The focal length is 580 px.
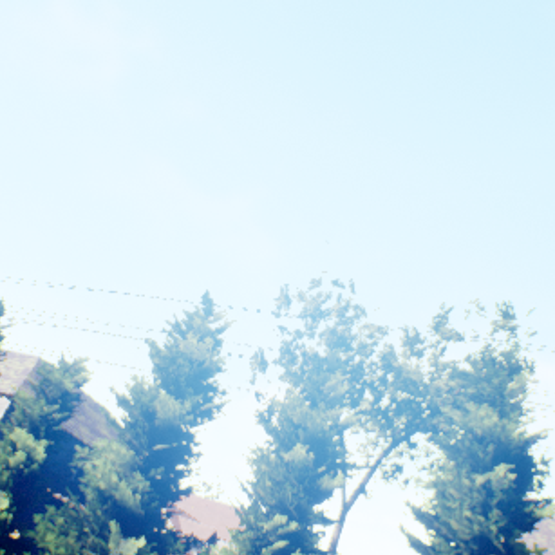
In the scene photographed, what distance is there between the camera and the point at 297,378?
65.0 ft

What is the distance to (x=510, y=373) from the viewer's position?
1815cm

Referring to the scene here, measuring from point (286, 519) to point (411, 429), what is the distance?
75.1ft

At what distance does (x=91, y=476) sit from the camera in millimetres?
18708

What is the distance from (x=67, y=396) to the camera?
2275cm

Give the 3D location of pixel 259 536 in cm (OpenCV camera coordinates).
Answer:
(-55, 755, 1664)

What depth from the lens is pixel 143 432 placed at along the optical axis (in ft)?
67.0

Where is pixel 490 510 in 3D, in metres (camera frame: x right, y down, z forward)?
(5.61, 6.23, 15.40)

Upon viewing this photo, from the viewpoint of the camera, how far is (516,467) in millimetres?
16200

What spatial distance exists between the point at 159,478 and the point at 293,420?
17.0 feet

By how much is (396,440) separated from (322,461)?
854 inches

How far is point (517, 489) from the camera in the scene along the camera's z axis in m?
16.1

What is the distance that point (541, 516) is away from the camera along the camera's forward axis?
15464 mm

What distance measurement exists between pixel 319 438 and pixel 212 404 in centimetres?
429

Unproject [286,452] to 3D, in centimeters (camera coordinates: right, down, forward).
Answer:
(26, 576, 1870)

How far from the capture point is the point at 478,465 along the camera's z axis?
16.5 meters
